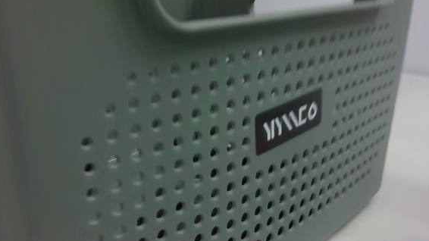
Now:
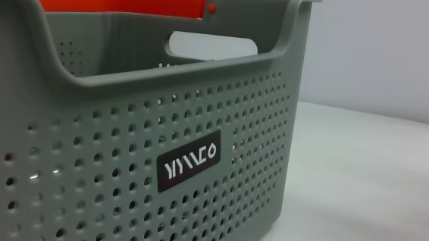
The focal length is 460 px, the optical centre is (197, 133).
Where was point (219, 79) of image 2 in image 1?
[322, 30]
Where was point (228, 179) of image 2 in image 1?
[328, 144]
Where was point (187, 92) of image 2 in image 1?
[288, 43]
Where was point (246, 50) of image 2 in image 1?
hidden
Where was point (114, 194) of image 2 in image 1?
[211, 154]
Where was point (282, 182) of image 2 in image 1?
[383, 152]
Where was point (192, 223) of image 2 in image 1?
[290, 190]
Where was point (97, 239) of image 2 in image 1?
[195, 202]
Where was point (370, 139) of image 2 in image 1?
out of view
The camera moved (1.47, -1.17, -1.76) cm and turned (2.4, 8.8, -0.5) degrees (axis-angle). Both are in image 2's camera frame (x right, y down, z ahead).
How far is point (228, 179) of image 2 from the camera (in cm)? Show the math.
Same point in image 1: (328, 144)
Lens distortion: small
With the camera's turn undone = (328, 144) rotated by (-2.4, -8.8, 0.5) degrees = (254, 164)
Shift in x = 254 − 228 = 26 px
Pixels from centre = 254 − 197 = 57 px
Depth = (focal length × move right − pixels from centre × move ahead) ÷ shift = (460 × 1.47 − 57 × (-1.76)) ÷ 26 = (676.2 − (-100.32)) ÷ 26 = 776.52 ÷ 26 = 29.9 cm
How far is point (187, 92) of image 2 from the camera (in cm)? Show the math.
Same point in image 1: (288, 43)
Lens distortion: small
With the camera's turn undone = (288, 43) rotated by (-2.4, -8.8, 0.5) degrees = (216, 65)
Shift in x = 216 − 187 = 29 px
Pixels from centre = 216 − 197 = 19 px
Depth = (focal length × move right − pixels from centre × move ahead) ÷ shift = (460 × 1.47 − 19 × (-1.76)) ÷ 29 = (676.2 − (-33.44)) ÷ 29 = 709.64 ÷ 29 = 24.5 cm
